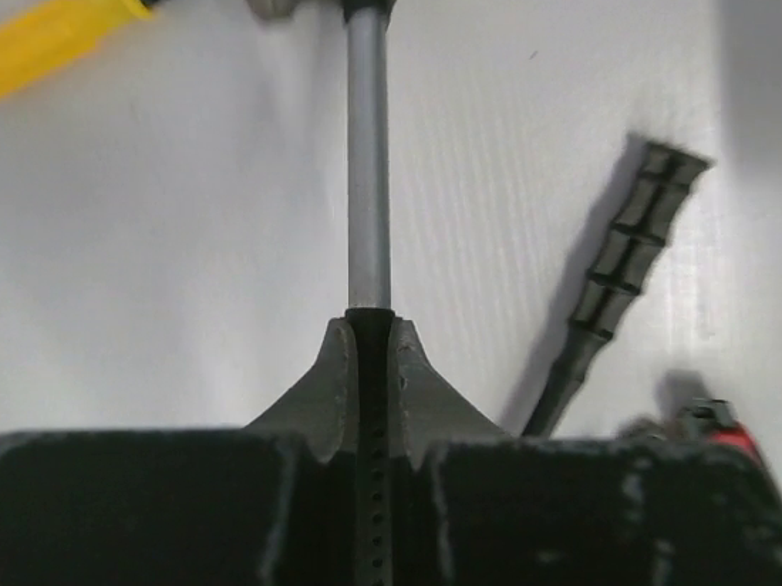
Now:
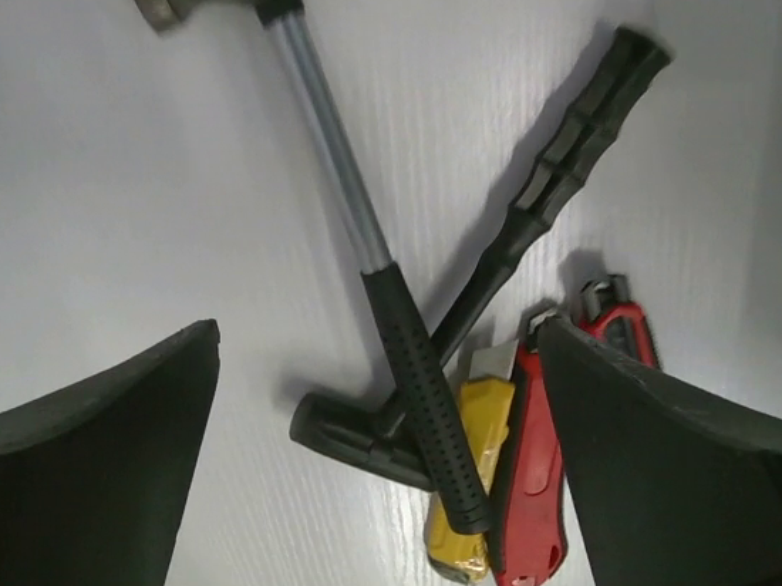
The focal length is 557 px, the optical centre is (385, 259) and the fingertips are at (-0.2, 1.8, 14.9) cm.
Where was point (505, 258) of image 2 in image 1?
[571, 371]
